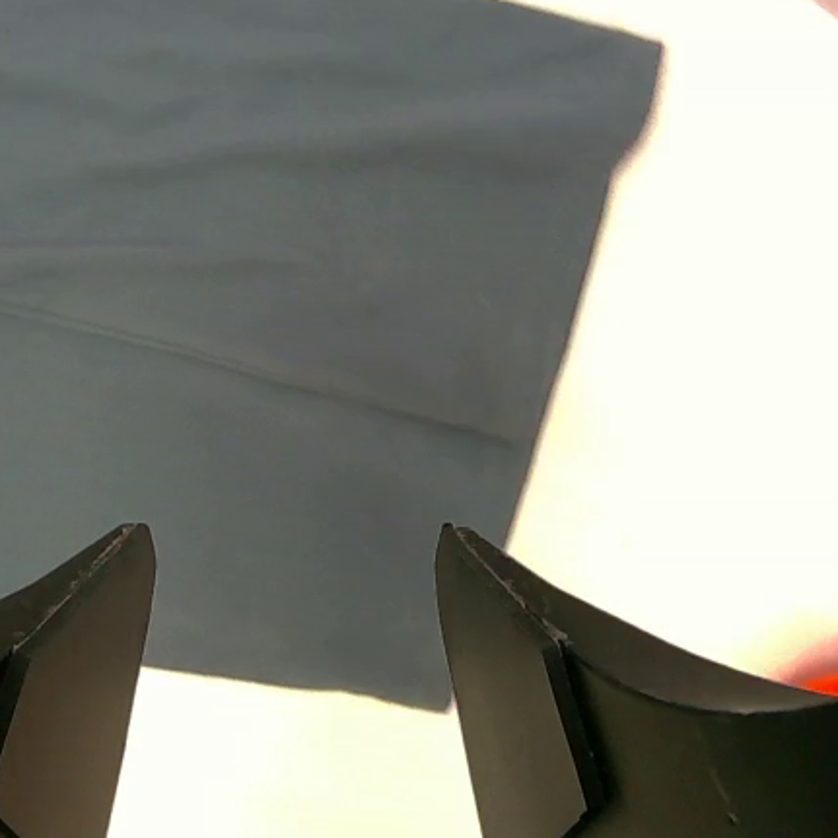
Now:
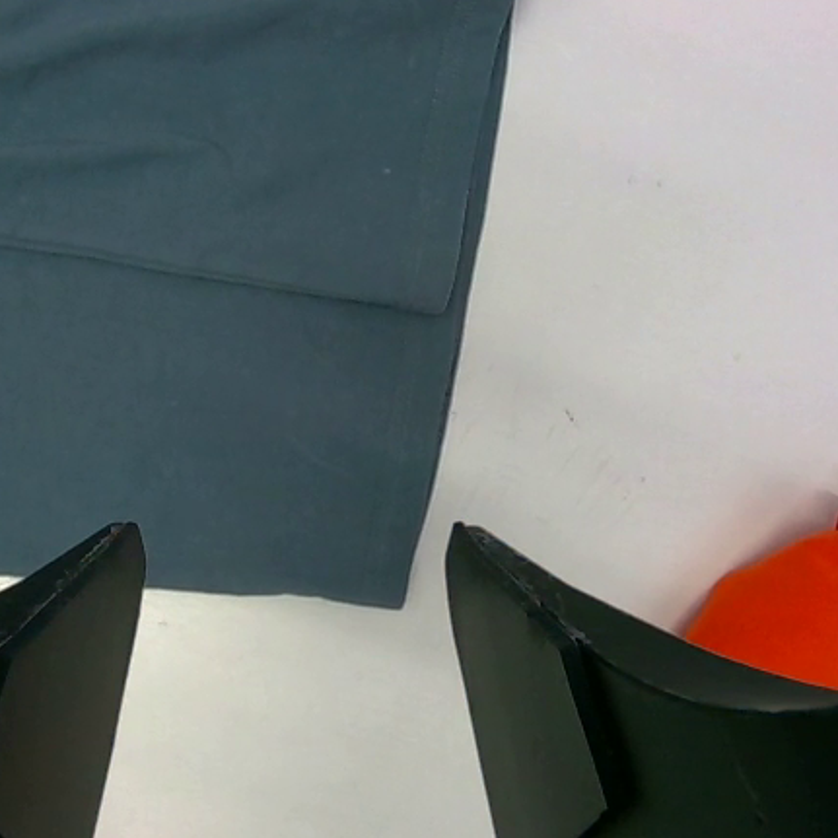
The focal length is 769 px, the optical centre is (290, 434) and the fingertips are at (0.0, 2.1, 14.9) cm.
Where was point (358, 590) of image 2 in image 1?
[408, 693]
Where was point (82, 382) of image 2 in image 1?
[165, 473]
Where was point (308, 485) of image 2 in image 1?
[373, 590]
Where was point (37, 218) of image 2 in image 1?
[142, 313]
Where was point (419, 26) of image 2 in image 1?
[534, 172]
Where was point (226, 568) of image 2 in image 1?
[285, 661]
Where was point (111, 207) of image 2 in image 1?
[217, 310]
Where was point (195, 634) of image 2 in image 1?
[248, 721]
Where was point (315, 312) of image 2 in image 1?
[400, 429]
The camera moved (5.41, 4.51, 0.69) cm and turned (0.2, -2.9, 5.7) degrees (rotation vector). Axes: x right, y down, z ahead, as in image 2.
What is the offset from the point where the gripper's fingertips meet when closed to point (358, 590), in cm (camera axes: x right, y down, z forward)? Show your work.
Match in image 1: (408, 693)
Lens distortion: small
With the camera's turn undone = (408, 693) rotated by (-0.2, 2.9, -5.7) degrees = (474, 683)
Parallax in x = 474 - 358 = 116 px
Pixels from centre = 474 - 290 = 184 px
Depth = (focal length × move right - pixels from centre × move ahead) / parallax = (769 × 5.41 - 184 × 0.69) / 116 = (4160.29 - 126.96) / 116 = 4033.33 / 116 = 34.8 cm
Right of the camera = (x - centre x) × depth / focal length = (358 - 290) × 34.8 / 769 = 3.1 cm
Down from the camera = (y - centre y) × depth / focal length = (590 - 434) × 34.8 / 769 = 7.1 cm
Offset = (right, down, depth) - fingertips = (3.1, 7.1, 34.8) - (0.0, 2.1, 14.9) = (3.1, 5.0, 19.9) cm
If I closed now, would that point be between the fingertips? no
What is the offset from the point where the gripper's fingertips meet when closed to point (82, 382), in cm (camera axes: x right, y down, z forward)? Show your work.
Match in image 1: (165, 473)
Lens distortion: small
With the camera's turn undone = (165, 473) rotated by (-0.2, 2.9, -5.7) degrees = (209, 486)
Parallax in x = 209 - 82 = 127 px
Pixels from centre = 209 - 290 = -81 px
Depth = (focal length × move right - pixels from centre × move ahead) / parallax = (769 × 5.41 - (-81) × 0.69) / 127 = (4160.29 - (-55.89)) / 127 = 4216.18 / 127 = 33.2 cm
Right of the camera = (x - centre x) × depth / focal length = (82 - 290) × 33.2 / 769 = -9.0 cm
Down from the camera = (y - centre y) × depth / focal length = (382 - 434) × 33.2 / 769 = -2.2 cm
Offset = (right, down, depth) - fingertips = (-9.0, -2.2, 33.2) - (0.0, 2.1, 14.9) = (-9.0, -4.3, 18.3) cm
If I closed now, would that point be between the fingertips? no
